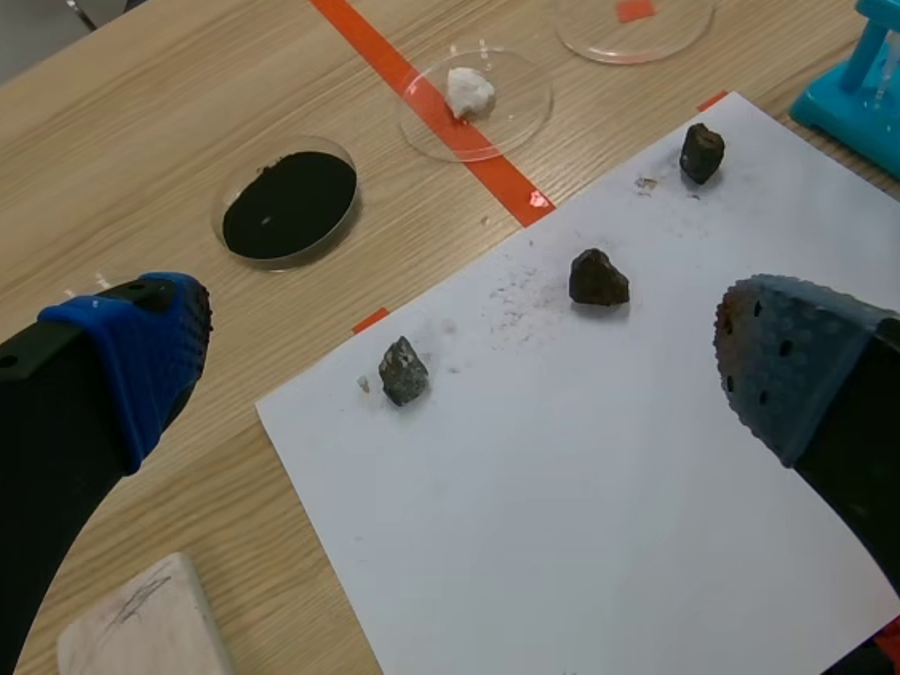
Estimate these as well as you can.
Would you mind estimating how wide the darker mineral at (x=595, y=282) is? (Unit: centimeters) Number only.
2.4
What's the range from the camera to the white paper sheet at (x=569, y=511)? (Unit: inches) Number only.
9.9
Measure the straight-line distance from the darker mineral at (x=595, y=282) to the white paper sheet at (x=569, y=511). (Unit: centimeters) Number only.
9.8
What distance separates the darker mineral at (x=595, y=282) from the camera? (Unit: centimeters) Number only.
27.9
